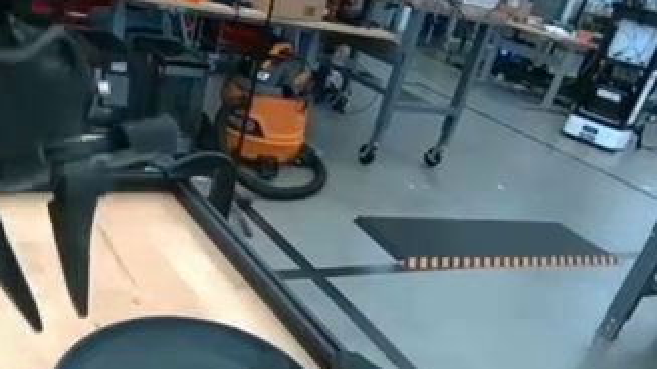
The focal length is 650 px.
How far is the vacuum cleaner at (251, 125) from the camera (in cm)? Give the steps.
Physical size ≈ 46.7 cm
Opposite edges: (216, 131), (307, 118)
Size in the image = sqrt((307 - 216)^2 + (131 - 118)^2) = 92 px
Distance from the camera = focal length * physical size / size in the image = 650 * 46.7 / 92 = 329.9 cm
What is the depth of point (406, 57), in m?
3.518
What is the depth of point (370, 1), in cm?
349.8
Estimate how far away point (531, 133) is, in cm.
523.5
